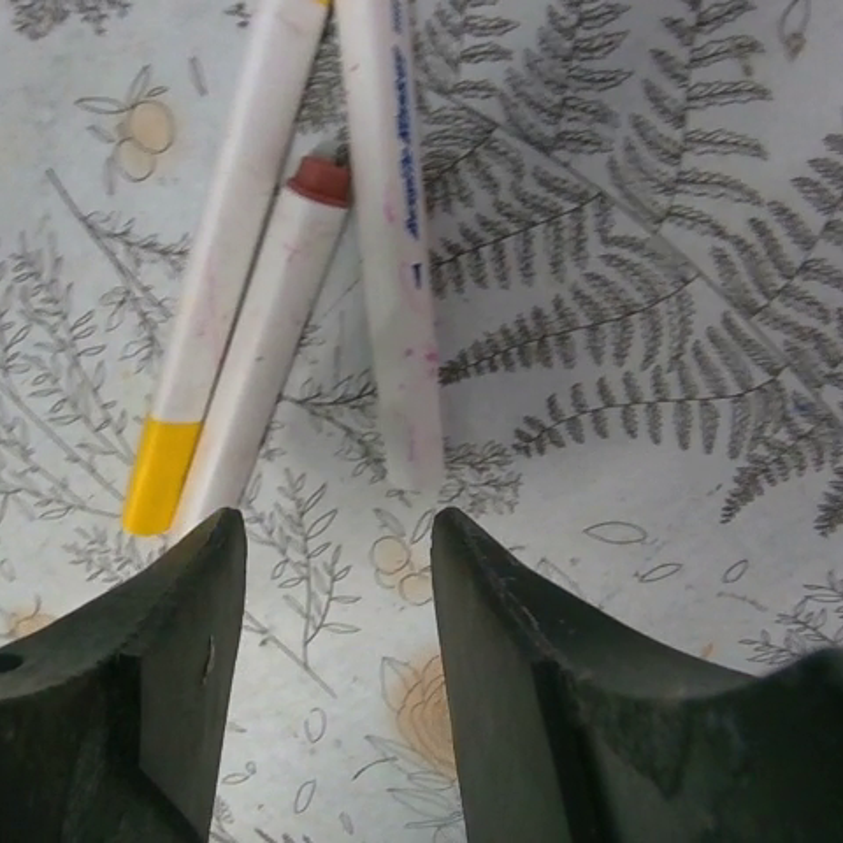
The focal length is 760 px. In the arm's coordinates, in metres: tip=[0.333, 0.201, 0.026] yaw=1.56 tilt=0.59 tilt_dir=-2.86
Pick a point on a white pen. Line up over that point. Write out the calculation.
White pen: at (403, 334)
Spot straight below the gripper: (356, 480)
Gap right in the image ≈ 0.011 m
Gap up in the image ≈ 0.035 m
Image right, in the arm's axes = (cos(yaw), sin(yaw)) = (cos(1.56), sin(1.56)) = (0.011, 1.000)
Image up, in the arm's axes = (-sin(yaw), cos(yaw)) = (-1.000, 0.011)
Move = gap right · image right + gap up · image up = 0.011 · (0.011, 1.000) + 0.035 · (-1.000, 0.011) = (-0.035, 0.011) m
Goal = tip + move = (0.333, 0.201) + (-0.035, 0.011) = (0.298, 0.212) m
Length of the move = √((-0.035)² + 0.011²) = 0.037 m
Lined up already (within 0.02 m)? 0.037 ≥ 0.02, so no
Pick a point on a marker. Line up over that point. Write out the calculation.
Marker: at (280, 53)
Spot straight below the gripper: (356, 480)
Gap right in the image ≈ -0.013 m
Gap up in the image ≈ 0.086 m
Image right, in the arm's axes = (cos(yaw), sin(yaw)) = (cos(1.56), sin(1.56)) = (0.011, 1.000)
Image up, in the arm's axes = (-sin(yaw), cos(yaw)) = (-1.000, 0.011)
Move = gap right · image right + gap up · image up = -0.013 · (0.011, 1.000) + 0.086 · (-1.000, 0.011) = (-0.086, -0.012) m
Goal = tip + move = (0.333, 0.201) + (-0.086, -0.012) = (0.247, 0.189) m
Length of the move = √((-0.086)² + (-0.012)²) = 0.087 m
Lined up already (within 0.02 m)? 0.087 ≥ 0.02, so no
